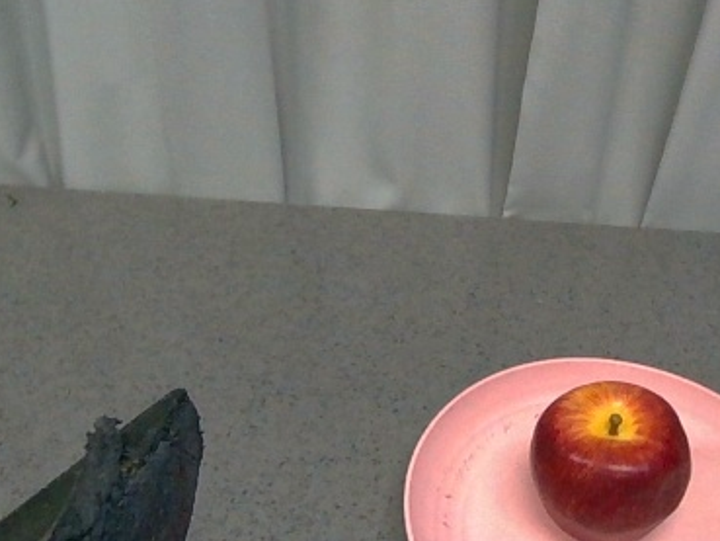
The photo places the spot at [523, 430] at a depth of 46.0 cm.
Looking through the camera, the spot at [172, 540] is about 9.3 cm away.
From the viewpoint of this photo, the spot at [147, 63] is 67.4 cm away.
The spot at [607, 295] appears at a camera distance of 59.8 cm.
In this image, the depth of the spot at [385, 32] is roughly 62.8 cm.
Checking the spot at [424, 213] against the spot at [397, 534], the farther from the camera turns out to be the spot at [424, 213].
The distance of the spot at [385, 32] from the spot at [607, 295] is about 27.6 cm.
